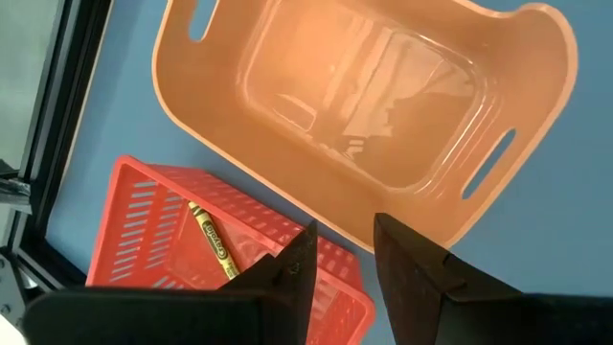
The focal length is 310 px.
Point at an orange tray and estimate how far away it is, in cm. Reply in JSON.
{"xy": [358, 97], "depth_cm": 17.5}
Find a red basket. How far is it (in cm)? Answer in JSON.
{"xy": [151, 252], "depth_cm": 22.3}
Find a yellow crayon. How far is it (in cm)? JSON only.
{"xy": [224, 258], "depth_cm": 21.8}
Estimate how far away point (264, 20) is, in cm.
18.2
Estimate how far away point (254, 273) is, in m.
0.06
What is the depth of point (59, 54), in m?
0.22
